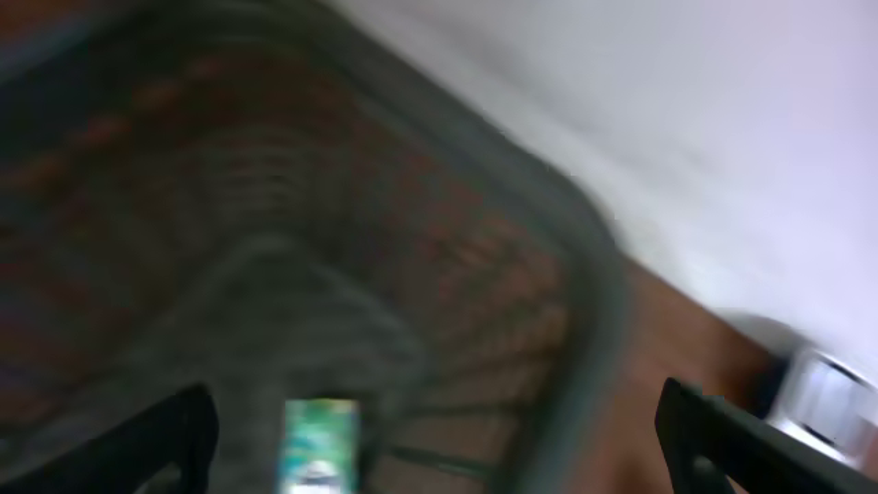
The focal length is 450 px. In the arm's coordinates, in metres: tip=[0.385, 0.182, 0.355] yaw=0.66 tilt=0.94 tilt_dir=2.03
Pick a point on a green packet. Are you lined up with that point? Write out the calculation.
Green packet: pixel (318, 448)
Spot straight below the gripper: (338, 447)
Gap right in the image ≈ -0.015 m
Gap up in the image ≈ 0.000 m
Image right, in the arm's axes = (cos(yaw), sin(yaw)) = (cos(0.66), sin(0.66)) = (0.790, 0.613)
Image up, in the arm's axes = (-sin(yaw), cos(yaw)) = (-0.613, 0.790)
Move = gap right × image right + gap up × image up = -0.015 × (0.790, 0.613) + 0.000 × (-0.613, 0.790) = (-0.012, -0.009) m
Target = tip + move = (0.385, 0.182) + (-0.012, -0.009) = (0.373, 0.173) m
Distance to move = √((-0.012)² + (-0.009)²) = 0.015 m
Lined up (within 0.02 m)? 0.015 < 0.02, so yes
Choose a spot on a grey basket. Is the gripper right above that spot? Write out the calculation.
Grey basket: pixel (266, 203)
Spot straight below the gripper: (338, 447)
Gap right in the image ≈ -0.085 m
Gap up in the image ≈ 0.192 m
Image right, in the arm's axes = (cos(yaw), sin(yaw)) = (cos(0.66), sin(0.66)) = (0.790, 0.613)
Image up, in the arm's axes = (-sin(yaw), cos(yaw)) = (-0.613, 0.790)
Move = gap right × image right + gap up × image up = -0.085 × (0.790, 0.613) + 0.192 × (-0.613, 0.790) = (-0.185, 0.100) m
Target = tip + move = (0.385, 0.182) + (-0.185, 0.100) = (0.200, 0.282) m
Distance to move = √((-0.185)² + 0.100²) = 0.210 m
Lined up (within 0.02 m)? 0.210 ≥ 0.02, so no
